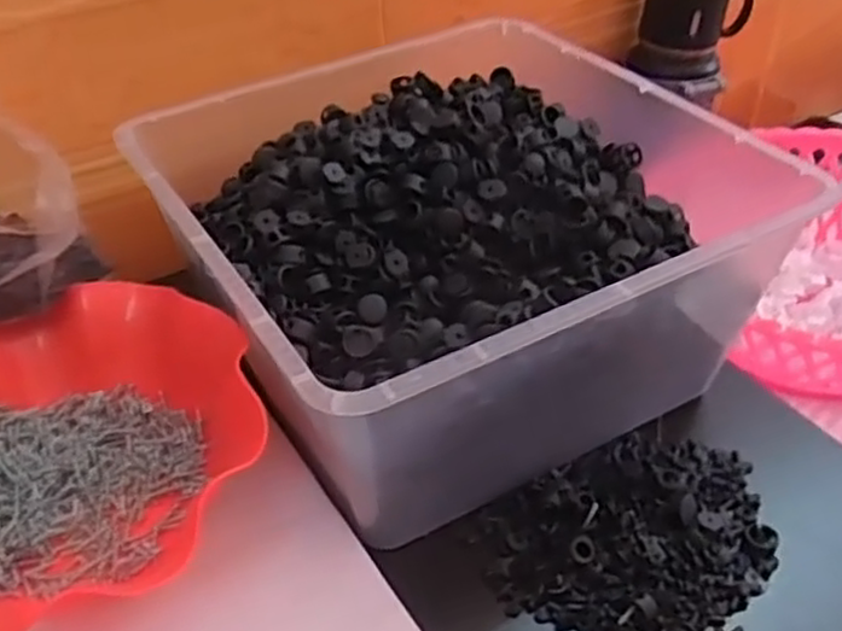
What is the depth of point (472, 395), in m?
0.44
